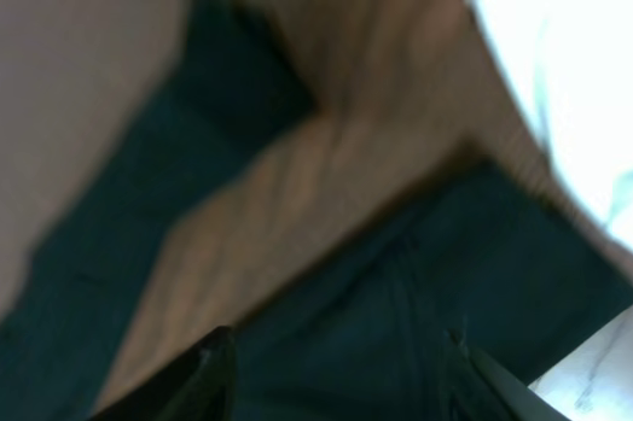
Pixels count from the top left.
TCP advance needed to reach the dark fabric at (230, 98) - 16.6 centimeters
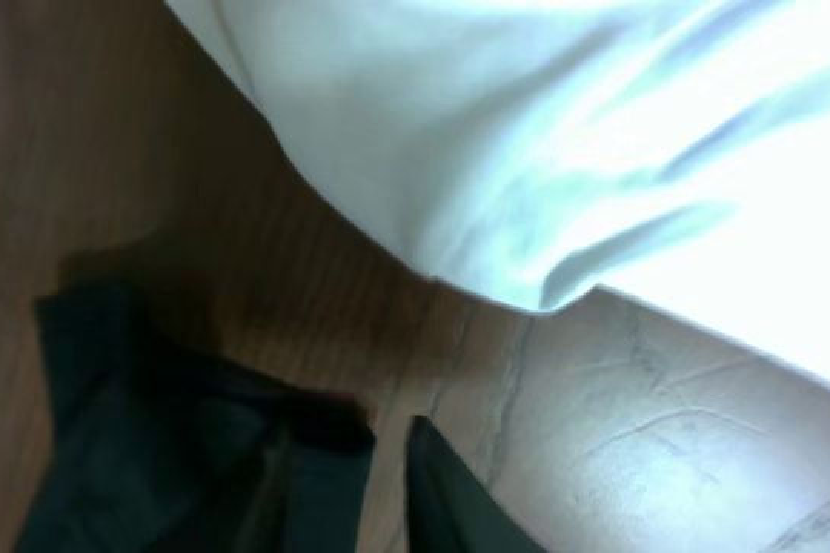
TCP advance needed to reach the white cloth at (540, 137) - 3.2 centimeters
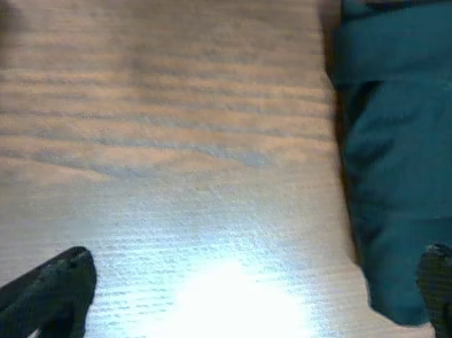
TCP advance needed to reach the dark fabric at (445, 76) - 16.2 centimeters
